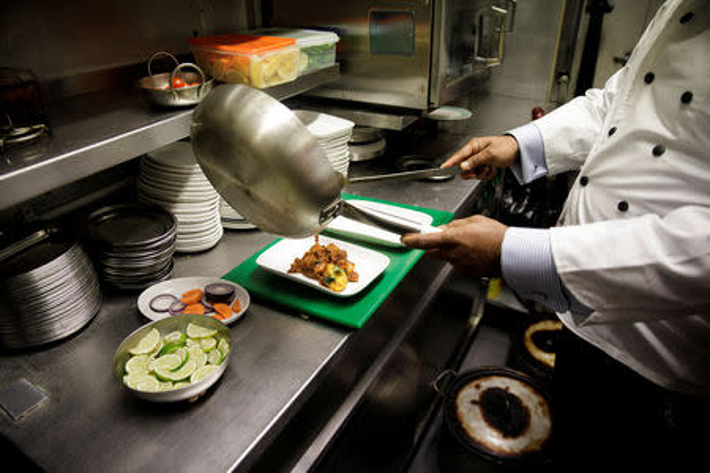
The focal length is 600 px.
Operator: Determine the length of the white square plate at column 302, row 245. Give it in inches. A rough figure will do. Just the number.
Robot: 10
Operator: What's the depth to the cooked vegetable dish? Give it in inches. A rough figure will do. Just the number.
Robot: 44
